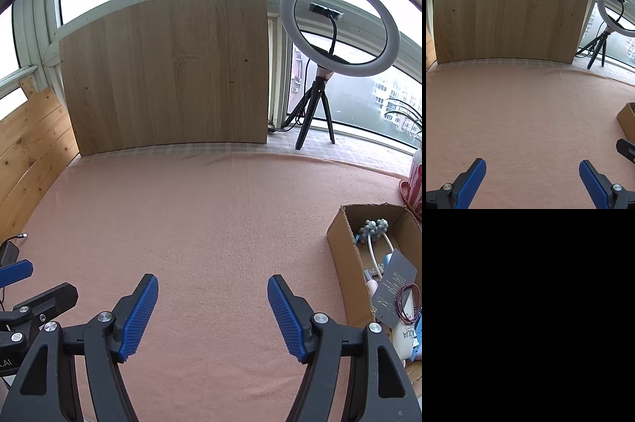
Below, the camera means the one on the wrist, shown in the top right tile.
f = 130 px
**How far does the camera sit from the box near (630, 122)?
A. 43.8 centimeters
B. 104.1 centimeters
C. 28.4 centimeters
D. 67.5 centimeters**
C. 28.4 centimeters

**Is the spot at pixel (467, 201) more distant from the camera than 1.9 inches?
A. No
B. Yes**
B. Yes

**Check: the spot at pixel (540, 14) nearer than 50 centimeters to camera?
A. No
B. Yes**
B. Yes

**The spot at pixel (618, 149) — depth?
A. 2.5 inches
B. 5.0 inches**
B. 5.0 inches

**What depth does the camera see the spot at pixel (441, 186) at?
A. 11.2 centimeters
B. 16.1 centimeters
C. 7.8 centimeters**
B. 16.1 centimeters

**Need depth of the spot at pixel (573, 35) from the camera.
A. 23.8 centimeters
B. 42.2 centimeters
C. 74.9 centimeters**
B. 42.2 centimeters

